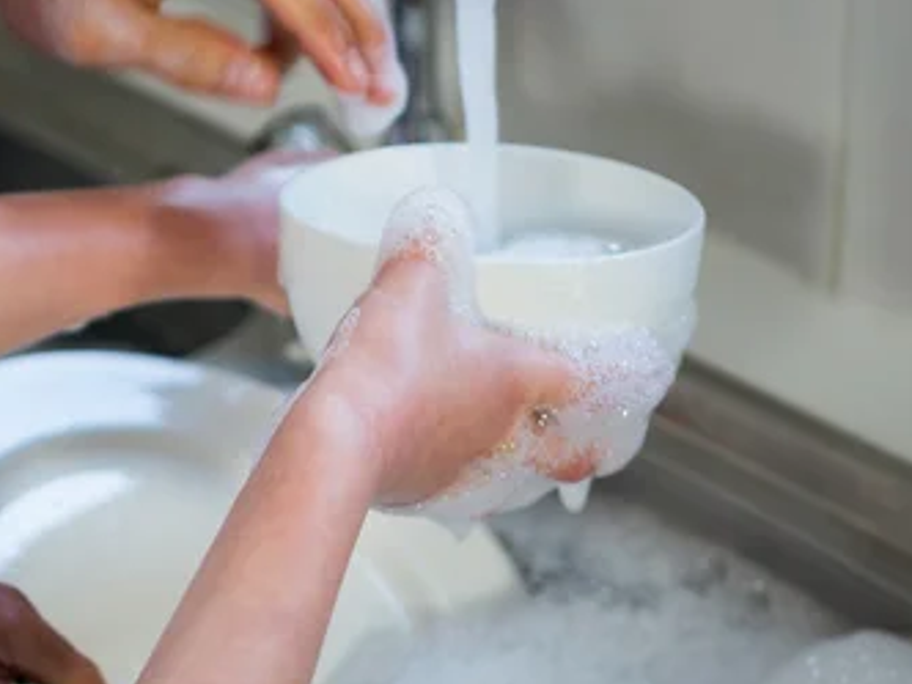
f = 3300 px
Q1. How far off is the point at (572, 1) from the white bowl near (501, 281) (m)? Tell me briefly.
A1. Approximately 0.3m.

Q2. Looking at this photo, is the white plate near (124, 506) or the white bowl near (501, 281) farther from where the picture was taken? Answer in a sentence.
A2. The white plate, it's more distant.

Q3. Range to the point at (572, 1) (m)? Answer in a sentence.
A3. It's 1.3m away.

Q4. Camera distance of the point at (745, 333) (m)? Answer in a sentence.
A4. It's about 1.2m away.

Q5. is the point at (149, 528) further away than 2m from cam
A5. No.

Q6. Give me the range from the camera to the point at (484, 160). Give it in m. Tell me briefly.
A6. Around 1.1m.

